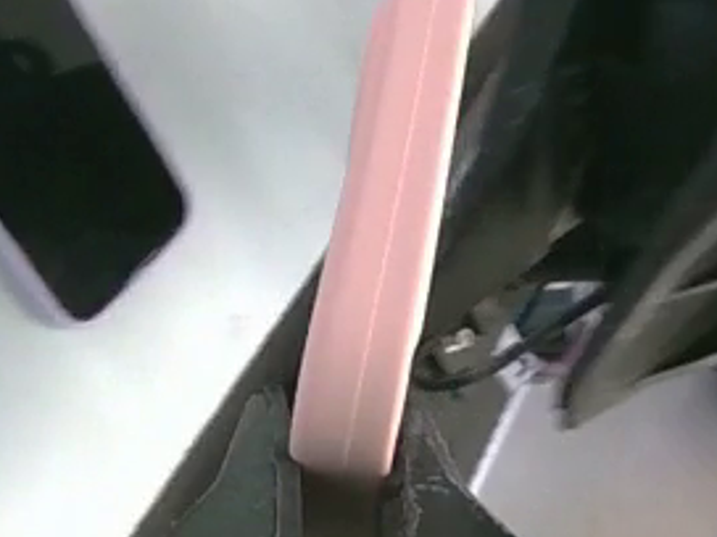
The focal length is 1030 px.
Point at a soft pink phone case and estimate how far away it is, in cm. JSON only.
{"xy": [378, 272], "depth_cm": 11.5}
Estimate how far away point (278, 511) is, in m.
0.100
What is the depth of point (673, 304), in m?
0.237
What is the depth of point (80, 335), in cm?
35.6
